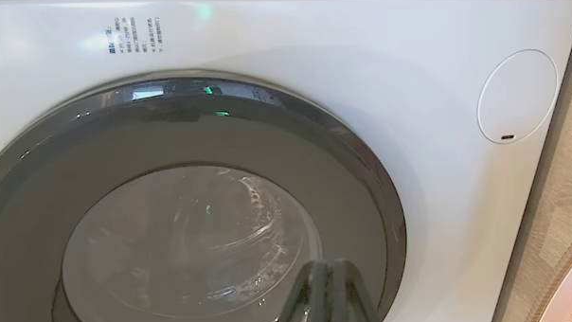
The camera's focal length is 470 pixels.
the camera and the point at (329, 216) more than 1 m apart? No.
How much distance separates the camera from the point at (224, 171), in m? ~0.514 m.
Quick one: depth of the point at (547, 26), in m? ~0.516 m.
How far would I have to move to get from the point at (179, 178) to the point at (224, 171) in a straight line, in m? ~0.048 m.
